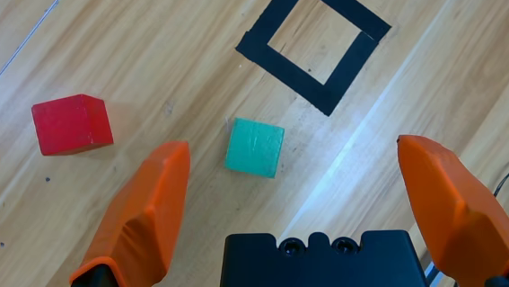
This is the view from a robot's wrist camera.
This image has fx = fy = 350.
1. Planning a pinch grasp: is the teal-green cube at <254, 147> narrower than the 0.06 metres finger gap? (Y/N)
Y
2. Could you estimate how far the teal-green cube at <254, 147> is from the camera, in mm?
271 millimetres
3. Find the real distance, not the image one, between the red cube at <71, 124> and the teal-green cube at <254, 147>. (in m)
0.141 metres
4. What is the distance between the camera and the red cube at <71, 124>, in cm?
26.7 centimetres
